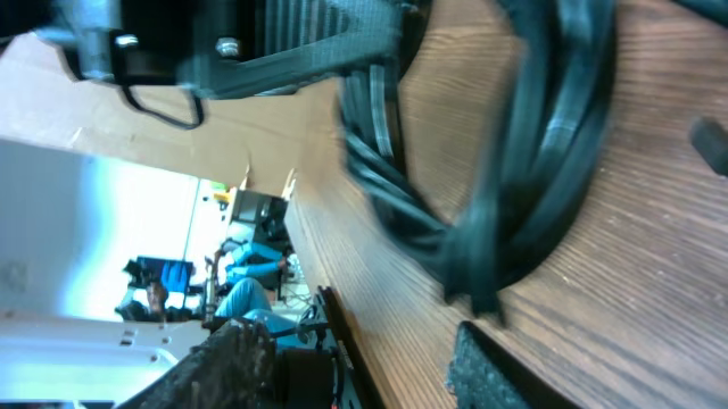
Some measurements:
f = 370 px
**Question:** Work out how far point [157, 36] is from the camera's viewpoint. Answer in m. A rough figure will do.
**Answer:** 0.14 m.

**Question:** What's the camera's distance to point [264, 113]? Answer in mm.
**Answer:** 825 mm.

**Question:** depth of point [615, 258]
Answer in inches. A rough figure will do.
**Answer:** 8 in.

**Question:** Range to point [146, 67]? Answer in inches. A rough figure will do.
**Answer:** 5 in.

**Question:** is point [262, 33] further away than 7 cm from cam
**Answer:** Yes.

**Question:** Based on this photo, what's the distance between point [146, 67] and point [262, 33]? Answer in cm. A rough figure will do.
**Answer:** 5 cm.

